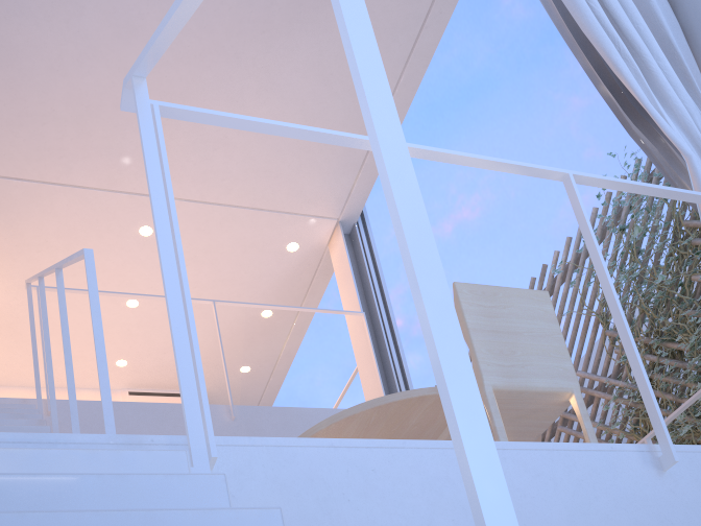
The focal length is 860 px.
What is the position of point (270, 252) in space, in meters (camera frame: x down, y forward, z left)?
(-0.04, 4.28, 0.37)

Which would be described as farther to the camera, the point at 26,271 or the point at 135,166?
the point at 26,271

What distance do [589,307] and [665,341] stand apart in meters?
0.67

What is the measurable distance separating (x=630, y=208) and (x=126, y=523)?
4.81 meters

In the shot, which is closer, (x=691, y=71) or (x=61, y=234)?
(x=691, y=71)

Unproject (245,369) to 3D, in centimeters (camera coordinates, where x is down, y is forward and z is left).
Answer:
(56, 489, 58)

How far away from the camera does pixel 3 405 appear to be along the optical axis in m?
2.83

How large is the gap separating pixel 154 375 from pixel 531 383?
3605 mm

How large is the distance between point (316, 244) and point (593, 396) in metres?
1.81

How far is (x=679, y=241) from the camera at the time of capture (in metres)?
4.50

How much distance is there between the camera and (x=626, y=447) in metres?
1.21

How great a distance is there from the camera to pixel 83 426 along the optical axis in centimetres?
303

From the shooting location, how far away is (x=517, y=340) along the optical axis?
1501 mm

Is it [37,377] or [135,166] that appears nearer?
[37,377]

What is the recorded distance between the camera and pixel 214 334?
4.62 meters

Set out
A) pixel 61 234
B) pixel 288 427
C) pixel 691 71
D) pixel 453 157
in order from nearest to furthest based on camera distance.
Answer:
1. pixel 453 157
2. pixel 691 71
3. pixel 288 427
4. pixel 61 234

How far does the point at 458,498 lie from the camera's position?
3.43 feet

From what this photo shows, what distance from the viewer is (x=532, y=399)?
57.4 inches

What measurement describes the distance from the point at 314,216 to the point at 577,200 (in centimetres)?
274

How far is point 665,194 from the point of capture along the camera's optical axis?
1615 mm

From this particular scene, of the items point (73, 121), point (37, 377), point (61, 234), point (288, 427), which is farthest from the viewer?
point (61, 234)

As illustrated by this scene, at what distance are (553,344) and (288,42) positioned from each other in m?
2.27

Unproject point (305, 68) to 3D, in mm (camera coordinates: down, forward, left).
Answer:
(-656, 3639, 167)
